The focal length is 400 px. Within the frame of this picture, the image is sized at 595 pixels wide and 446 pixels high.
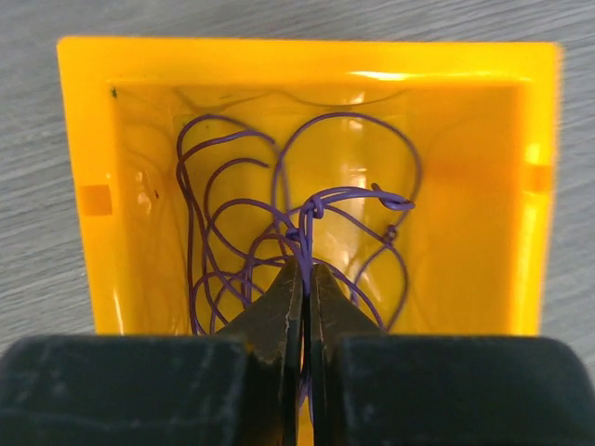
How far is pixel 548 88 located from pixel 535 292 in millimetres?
56

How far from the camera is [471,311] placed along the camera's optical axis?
131mm

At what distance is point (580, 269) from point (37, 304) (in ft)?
0.84

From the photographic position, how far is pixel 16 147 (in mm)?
160

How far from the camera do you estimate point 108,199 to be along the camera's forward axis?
93 mm

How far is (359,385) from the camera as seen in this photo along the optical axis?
0.105ft

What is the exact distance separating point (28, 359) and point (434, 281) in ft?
0.49

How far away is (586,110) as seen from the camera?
18.8 centimetres

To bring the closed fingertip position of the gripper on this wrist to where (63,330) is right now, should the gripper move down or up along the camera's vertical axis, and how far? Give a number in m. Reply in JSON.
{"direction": "down", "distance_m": 0.028}

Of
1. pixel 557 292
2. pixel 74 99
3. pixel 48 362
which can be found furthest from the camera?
pixel 557 292

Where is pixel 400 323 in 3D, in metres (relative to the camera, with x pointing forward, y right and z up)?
(0.184, 0.048, -0.047)

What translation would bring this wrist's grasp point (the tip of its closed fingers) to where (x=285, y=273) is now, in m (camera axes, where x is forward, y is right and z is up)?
(-0.023, -0.007, 0.001)

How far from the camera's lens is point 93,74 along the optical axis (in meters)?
0.09

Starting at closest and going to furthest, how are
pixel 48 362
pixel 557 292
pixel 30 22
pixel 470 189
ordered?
pixel 48 362 → pixel 470 189 → pixel 30 22 → pixel 557 292

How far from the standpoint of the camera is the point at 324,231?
0.18 m

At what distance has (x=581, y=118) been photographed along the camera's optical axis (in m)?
0.19

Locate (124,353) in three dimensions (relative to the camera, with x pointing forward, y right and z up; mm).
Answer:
(34, -15, -11)

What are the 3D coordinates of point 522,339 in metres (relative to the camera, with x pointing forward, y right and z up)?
(0.034, 0.020, -0.010)

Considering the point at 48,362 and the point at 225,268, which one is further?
the point at 225,268

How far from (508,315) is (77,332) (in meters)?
0.17

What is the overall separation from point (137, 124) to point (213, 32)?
0.07 metres

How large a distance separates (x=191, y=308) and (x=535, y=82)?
0.15 m

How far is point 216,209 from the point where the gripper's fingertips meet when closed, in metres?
0.05

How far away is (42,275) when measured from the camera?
168 millimetres

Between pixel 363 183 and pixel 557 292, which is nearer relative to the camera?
pixel 363 183

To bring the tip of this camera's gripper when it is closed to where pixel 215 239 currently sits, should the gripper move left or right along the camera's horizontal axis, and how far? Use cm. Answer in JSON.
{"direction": "left", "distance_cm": 3.8}

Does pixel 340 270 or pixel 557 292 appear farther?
pixel 557 292
